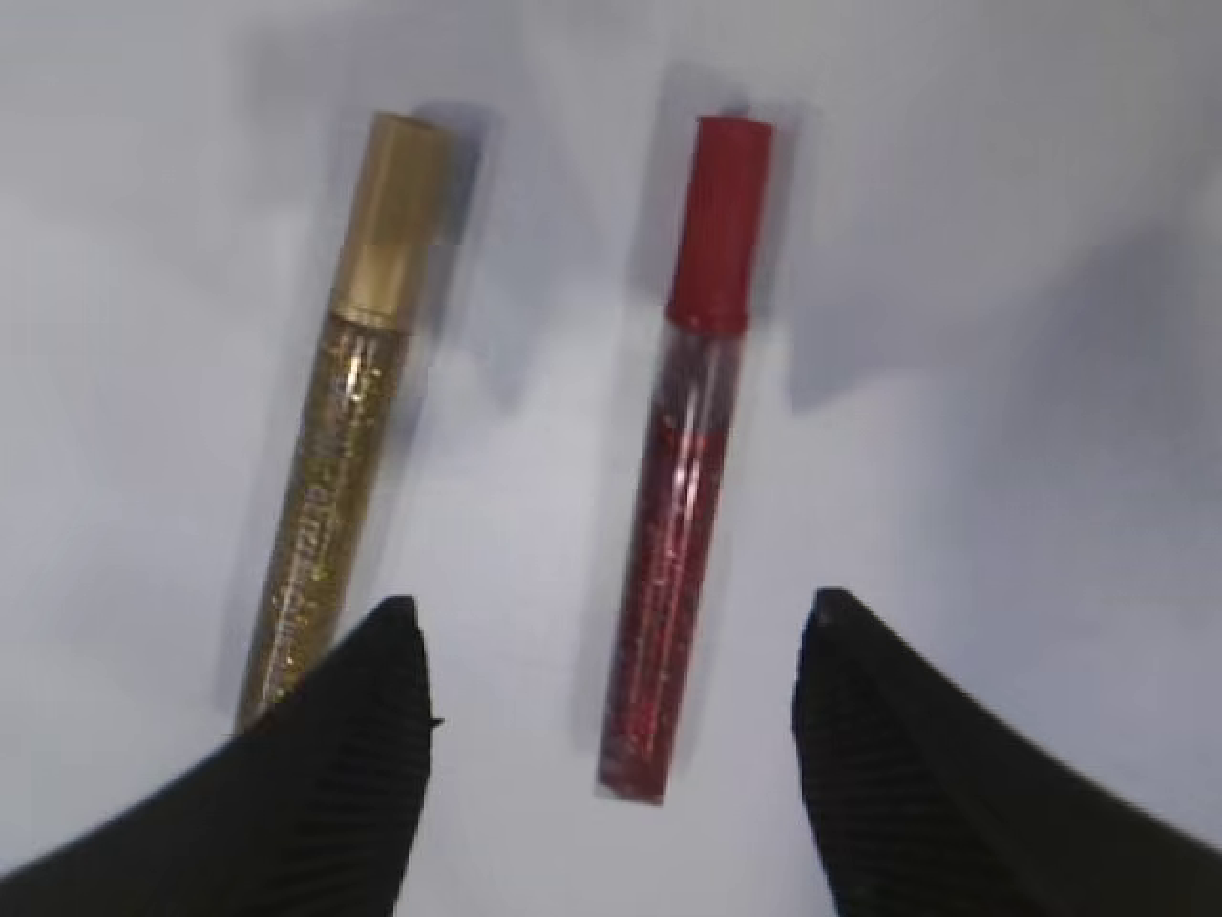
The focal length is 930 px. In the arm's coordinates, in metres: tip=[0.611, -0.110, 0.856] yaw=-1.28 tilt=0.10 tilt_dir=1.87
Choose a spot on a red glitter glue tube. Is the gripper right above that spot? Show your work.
Red glitter glue tube: at (676, 470)
Spot straight below the gripper: (630, 442)
Error right in the image ~ 0.008 m
Error up in the image ~ 0.000 m
Image right, in the arm's axes = (cos(yaw), sin(yaw)) = (cos(-1.28), sin(-1.28)) = (0.287, -0.958)
Image up, in the arm's axes = (-sin(yaw), cos(yaw)) = (0.958, 0.287)
Move = error right * image right + error up * image up = 0.008 * (0.287, -0.958) + 0.000 * (0.958, 0.287) = (0.002, -0.008) m
Target = tip + move = (0.611, -0.110) + (0.002, -0.008) = (0.613, -0.118) m
Distance to move = sqrt(0.002**2 + (-0.008)**2) = 0.008 m
Lined up (within 0.02 m)? 0.008 < 0.02, so yes
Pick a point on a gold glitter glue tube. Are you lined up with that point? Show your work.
Gold glitter glue tube: at (344, 430)
Spot straight below the gripper: (630, 442)
Error right in the image ~ -0.048 m
Error up in the image ~ 0.005 m
Image right, in the arm's axes = (cos(yaw), sin(yaw)) = (cos(-1.28), sin(-1.28)) = (0.287, -0.958)
Image up, in the arm's axes = (-sin(yaw), cos(yaw)) = (0.958, 0.287)
Move = error right * image right + error up * image up = -0.048 * (0.287, -0.958) + 0.005 * (0.958, 0.287) = (-0.009, 0.047) m
Target = tip + move = (0.611, -0.110) + (-0.009, 0.047) = (0.602, -0.063) m
Distance to move = sqrt((-0.009)**2 + 0.047**2) = 0.048 m
Lined up (within 0.02 m)? 0.048 >= 0.02, so no
